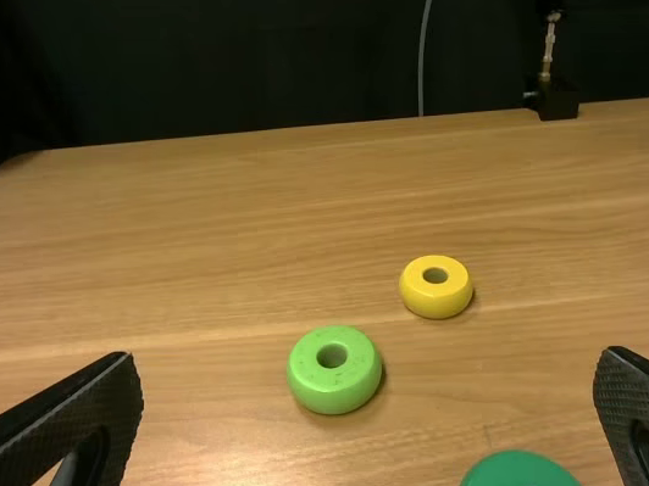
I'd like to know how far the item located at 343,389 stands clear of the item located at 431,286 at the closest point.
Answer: about 4 centimeters
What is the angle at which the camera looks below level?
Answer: about 35 degrees
